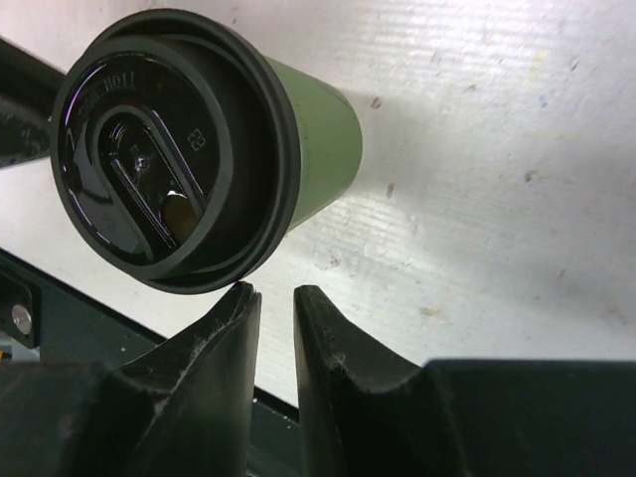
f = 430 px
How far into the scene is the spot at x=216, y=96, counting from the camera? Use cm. ~10.7cm.
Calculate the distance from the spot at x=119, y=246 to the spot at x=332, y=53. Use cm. ~14.8cm.
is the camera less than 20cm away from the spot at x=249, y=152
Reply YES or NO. YES.
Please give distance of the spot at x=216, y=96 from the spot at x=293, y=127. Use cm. ~2.2cm.
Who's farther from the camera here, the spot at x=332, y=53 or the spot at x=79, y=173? The spot at x=332, y=53.
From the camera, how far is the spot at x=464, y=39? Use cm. ~19.3cm.
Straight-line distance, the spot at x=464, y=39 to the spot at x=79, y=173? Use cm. ~16.6cm.
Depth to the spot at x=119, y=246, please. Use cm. ~12.8cm.
